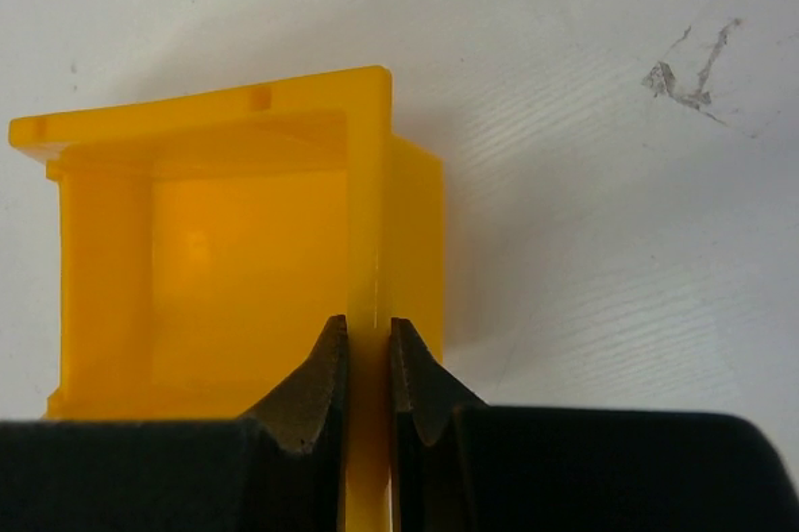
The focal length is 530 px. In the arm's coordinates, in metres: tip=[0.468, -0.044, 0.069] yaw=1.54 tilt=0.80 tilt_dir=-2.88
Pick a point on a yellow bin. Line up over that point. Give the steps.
Yellow bin: pixel (246, 259)
Where the gripper would land: (399, 299)
Gap right in the picture ≈ -0.073 m
Gap up in the picture ≈ 0.008 m
Picture right, in the arm's axes = (cos(yaw), sin(yaw)) = (cos(1.54), sin(1.54)) = (0.031, 1.000)
Picture up, in the arm's axes = (-sin(yaw), cos(yaw)) = (-1.000, 0.031)
Move = gap right × picture right + gap up × picture up = -0.073 × (0.031, 1.000) + 0.008 × (-1.000, 0.031) = (-0.010, -0.073) m
Target = tip + move = (0.468, -0.044) + (-0.010, -0.073) = (0.458, -0.117) m
Length of the move = √((-0.010)² + (-0.073)²) = 0.074 m
Lined up to begin with (within 0.02 m)? 0.074 ≥ 0.02, so no
